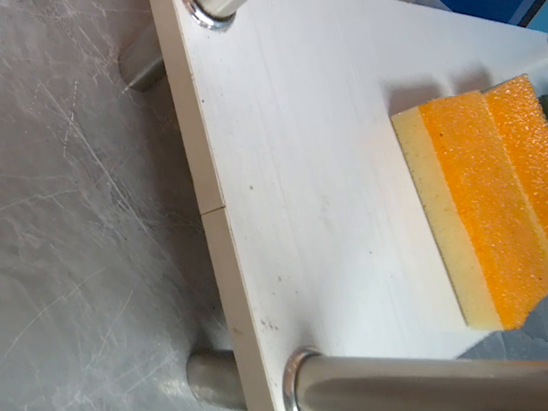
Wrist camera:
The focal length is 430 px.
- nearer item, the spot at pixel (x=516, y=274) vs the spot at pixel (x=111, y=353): spot at pixel (x=111, y=353)
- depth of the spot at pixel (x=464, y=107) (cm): 29.9
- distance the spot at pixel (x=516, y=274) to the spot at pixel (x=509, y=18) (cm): 46.2
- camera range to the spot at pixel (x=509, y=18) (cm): 64.7
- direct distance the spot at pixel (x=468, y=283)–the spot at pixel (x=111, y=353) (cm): 19.4
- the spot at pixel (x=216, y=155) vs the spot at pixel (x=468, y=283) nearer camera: spot at pixel (x=216, y=155)
